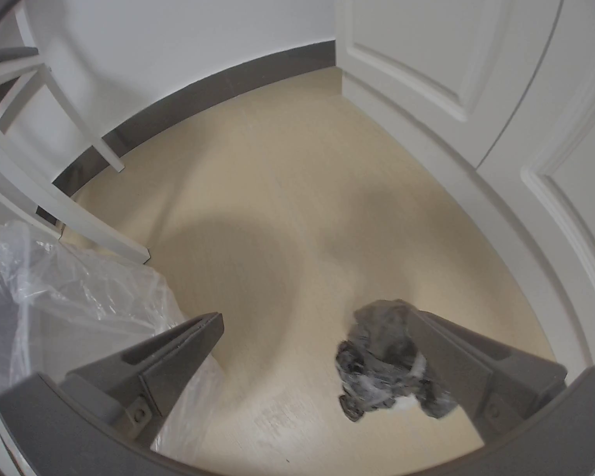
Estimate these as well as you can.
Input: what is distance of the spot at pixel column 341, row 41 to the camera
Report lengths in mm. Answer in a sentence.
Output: The range from the camera to the spot at pixel column 341, row 41 is 307 millimeters.
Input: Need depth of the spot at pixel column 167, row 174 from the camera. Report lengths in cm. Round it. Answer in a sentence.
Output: The spot at pixel column 167, row 174 lies at roughly 43 centimeters from the camera.
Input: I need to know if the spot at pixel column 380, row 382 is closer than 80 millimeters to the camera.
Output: Nope
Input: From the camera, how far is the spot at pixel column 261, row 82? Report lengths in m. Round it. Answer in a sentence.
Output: The spot at pixel column 261, row 82 appears at a camera distance of 0.53 meters.
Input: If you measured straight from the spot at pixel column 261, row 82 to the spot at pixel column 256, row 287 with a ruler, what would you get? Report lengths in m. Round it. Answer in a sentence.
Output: The distance from the spot at pixel column 261, row 82 to the spot at pixel column 256, row 287 is 0.62 meters.
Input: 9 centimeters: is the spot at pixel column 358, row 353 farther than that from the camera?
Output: Yep
